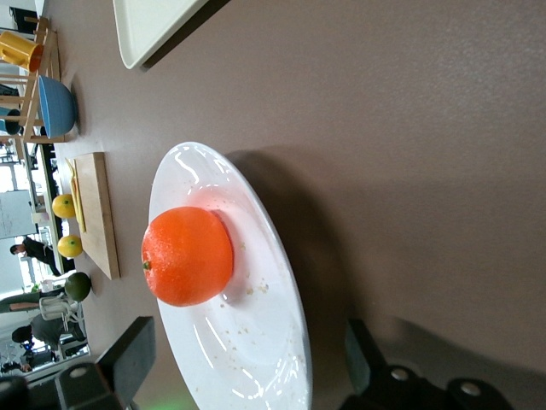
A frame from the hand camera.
Identify whichever of the plate at (256,359) and pixel (369,206) lies farther from the camera.
=> the plate at (256,359)
Which has the larger depth value, pixel (214,312) or pixel (272,150)?
=> pixel (214,312)
Tell me how far into the scene pixel (247,168) sits, measured from the camera.
=> roughly 9.2 inches
what depth is pixel (130,366) at
=> roughly 4.9 inches
distance the plate at (256,359) and pixel (130,366)
=> roughly 5.2 inches
how far away is pixel (386,303) from the camera in this shot
=> roughly 6.2 inches
